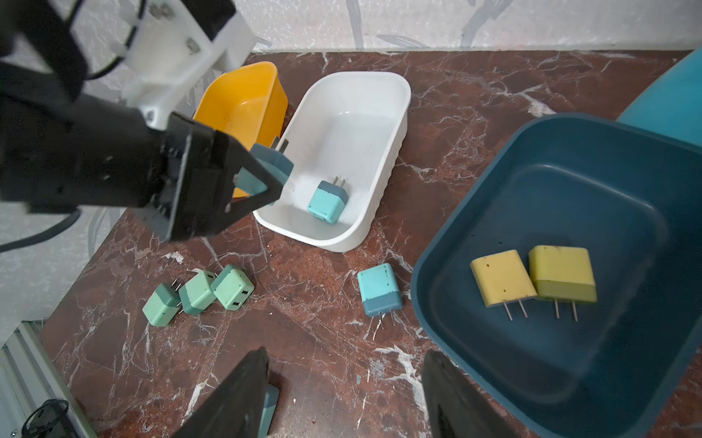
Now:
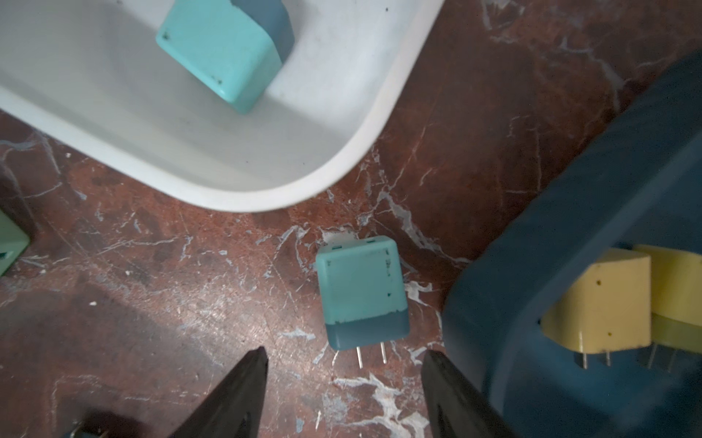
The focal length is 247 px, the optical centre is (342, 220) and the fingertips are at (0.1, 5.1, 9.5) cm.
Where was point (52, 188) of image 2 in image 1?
[263, 268]
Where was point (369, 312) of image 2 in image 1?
[380, 293]
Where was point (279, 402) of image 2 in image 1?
[347, 363]
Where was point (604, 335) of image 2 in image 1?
[501, 291]
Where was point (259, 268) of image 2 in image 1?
[336, 291]
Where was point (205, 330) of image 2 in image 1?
[313, 323]
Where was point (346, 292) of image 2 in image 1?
[369, 285]
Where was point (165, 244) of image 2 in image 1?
[299, 284]
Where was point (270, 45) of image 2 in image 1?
[340, 200]
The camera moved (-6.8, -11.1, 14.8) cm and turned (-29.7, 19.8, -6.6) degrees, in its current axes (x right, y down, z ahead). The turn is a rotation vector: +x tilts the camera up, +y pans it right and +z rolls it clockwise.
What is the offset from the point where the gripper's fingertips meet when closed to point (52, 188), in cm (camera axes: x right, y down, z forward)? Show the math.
Match in image 1: (263, 268)
Lens distortion: small
With the camera's turn undone = (263, 268) rotated by (29.7, -19.8, 6.6) degrees = (145, 113)
Disparity in x = 145 − 52 = 93 px
Pixels from centre = 145 − 342 = -197 px
Depth = (focal length × move right − pixels from centre × move ahead) ÷ disparity = (247 × (-6.8) − (-197) × 14.8) ÷ 93 = (-1679.6 − (-2915.6)) ÷ 93 = 1236 ÷ 93 = 13.3 cm
Right of the camera = (x − centre x) × depth ÷ focal length = (52 − 342) × 13.3 ÷ 247 = -15.6 cm
Down from the camera = (y − centre y) × depth ÷ focal length = (188 − 220) × 13.3 ÷ 247 = -1.7 cm
From the fingertips = (right, down, depth) − fingertips = (-15.6, -1.7, 13.3) − (0.1, 5.1, 9.5) = (-15.7, -6.8, 3.8) cm
Would the fingertips close on that exact spot? no
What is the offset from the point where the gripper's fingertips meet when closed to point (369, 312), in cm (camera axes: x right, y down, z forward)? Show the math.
Match in image 1: (380, 293)
Lens distortion: small
With the camera's turn undone = (380, 293) rotated by (29.7, -19.8, 6.6) degrees = (291, 160)
Disparity in y = 160 − 312 = -152 px
Pixels from centre = 160 − 220 = -60 px
Depth = (focal length × move down − pixels from centre × move ahead) ÷ disparity = (247 × (-11.1) − (-60) × 14.8) ÷ (-152) = (-2741.7 − (-888)) ÷ (-152) = -1853.7 ÷ (-152) = 12.2 cm
Right of the camera ≈ 1.3 cm
Down from the camera ≈ 4.3 cm
From the fingertips = (right, down, depth) − fingertips = (1.3, 4.3, 12.2) − (0.1, 5.1, 9.5) = (1.2, -0.8, 2.7) cm
Would the fingertips close on that exact spot? no
